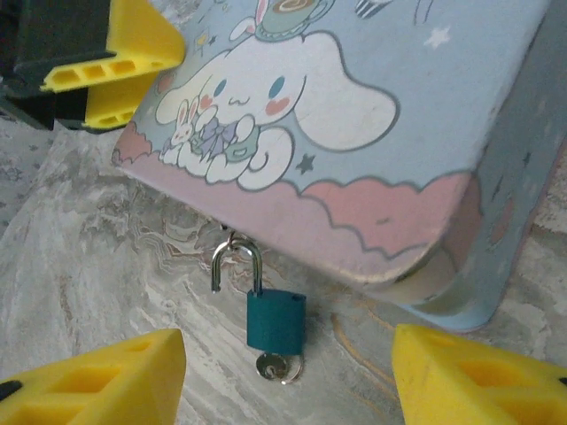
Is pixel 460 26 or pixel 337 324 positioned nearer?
pixel 460 26

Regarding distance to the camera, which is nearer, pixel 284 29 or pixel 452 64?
pixel 452 64

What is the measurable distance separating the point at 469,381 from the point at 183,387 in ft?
0.530

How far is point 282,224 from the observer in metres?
0.084

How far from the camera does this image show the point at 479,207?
0.224ft

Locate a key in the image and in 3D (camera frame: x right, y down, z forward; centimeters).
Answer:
(279, 367), at (-0.3, 6.7, 14.8)

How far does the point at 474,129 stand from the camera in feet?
0.206

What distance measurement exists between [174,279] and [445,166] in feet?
0.658

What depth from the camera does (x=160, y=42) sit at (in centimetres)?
14.2

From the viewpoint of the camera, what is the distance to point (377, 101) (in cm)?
7.9

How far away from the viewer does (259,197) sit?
92mm

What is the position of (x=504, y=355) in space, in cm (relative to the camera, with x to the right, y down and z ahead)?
(4.6, 3.0, 7.2)

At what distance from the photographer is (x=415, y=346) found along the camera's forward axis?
0.079 meters

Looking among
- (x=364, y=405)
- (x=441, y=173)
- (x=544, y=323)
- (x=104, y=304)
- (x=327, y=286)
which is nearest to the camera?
(x=441, y=173)

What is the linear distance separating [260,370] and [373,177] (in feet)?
0.375

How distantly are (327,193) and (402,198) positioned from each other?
0.059ft

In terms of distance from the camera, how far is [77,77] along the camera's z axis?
0.433ft

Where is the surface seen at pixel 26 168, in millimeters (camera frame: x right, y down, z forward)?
(-469, -78, 619)
